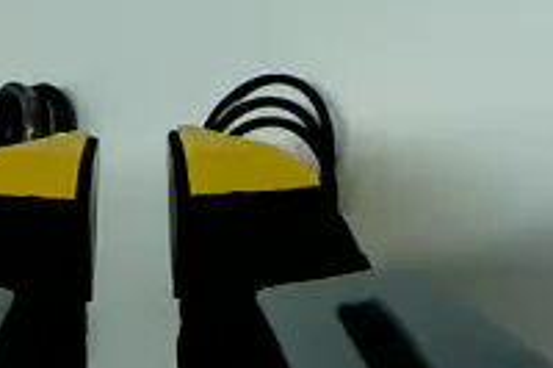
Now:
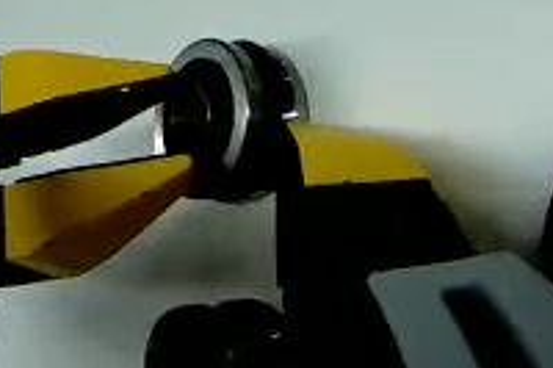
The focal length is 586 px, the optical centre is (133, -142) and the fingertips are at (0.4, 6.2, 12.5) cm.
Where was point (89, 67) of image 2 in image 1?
out of view
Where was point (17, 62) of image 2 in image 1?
out of view
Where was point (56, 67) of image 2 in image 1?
out of view
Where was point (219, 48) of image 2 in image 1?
[18, 88]
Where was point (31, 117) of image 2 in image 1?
out of view
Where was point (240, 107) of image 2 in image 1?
[27, 126]
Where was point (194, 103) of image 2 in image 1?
[0, 123]
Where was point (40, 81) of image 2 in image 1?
out of view
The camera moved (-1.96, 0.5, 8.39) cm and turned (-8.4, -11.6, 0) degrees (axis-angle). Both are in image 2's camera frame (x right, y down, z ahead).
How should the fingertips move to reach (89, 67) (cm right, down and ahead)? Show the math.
Same point in image 1: out of view, so can't triangulate
Estimated depth ≈ 14.8 cm
Right of the camera ≈ -1.2 cm
Down from the camera ≈ 5.5 cm
Offset = (right, down, depth) − fingertips = (-1.2, 5.5, 14.8) − (0.4, 6.2, 12.5) = (-1.6, -0.7, 2.3) cm
Between the fingers? no
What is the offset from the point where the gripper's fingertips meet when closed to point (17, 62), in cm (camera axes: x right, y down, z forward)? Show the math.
Same point in image 1: out of view, so can't triangulate
Estimated depth ≈ 15.2 cm
Right of the camera ≈ -3.2 cm
Down from the camera ≈ 5.6 cm
Offset = (right, down, depth) − fingertips = (-3.2, 5.6, 15.2) − (0.4, 6.2, 12.5) = (-3.6, -0.6, 2.7) cm
Between the fingers? no
